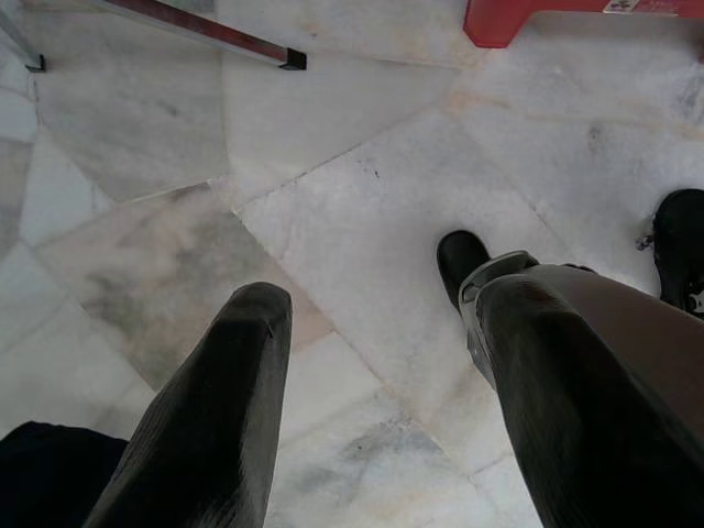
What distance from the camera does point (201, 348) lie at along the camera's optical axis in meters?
0.07

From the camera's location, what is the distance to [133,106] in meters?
0.65

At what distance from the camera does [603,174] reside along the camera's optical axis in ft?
1.91

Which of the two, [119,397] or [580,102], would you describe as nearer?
[580,102]

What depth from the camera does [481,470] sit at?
2.123ft

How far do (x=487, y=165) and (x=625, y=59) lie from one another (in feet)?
0.70

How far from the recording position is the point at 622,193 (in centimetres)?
58.2

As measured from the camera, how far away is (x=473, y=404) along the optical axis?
634 millimetres

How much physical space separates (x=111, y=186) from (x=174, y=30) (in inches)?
11.65

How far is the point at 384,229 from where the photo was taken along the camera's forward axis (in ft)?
2.05

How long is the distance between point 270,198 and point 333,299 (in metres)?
0.17

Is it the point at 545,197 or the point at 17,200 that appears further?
the point at 17,200

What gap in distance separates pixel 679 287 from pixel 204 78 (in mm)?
700

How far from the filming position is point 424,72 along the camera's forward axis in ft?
1.95

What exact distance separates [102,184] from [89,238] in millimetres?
87

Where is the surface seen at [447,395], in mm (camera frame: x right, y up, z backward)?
(128, -187, -638)

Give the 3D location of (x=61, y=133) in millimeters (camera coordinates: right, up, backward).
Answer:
(-453, 201, -670)

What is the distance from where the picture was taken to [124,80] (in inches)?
25.38

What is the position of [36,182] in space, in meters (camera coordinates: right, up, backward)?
(-0.503, 0.130, -0.687)

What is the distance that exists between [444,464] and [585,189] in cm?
43.6
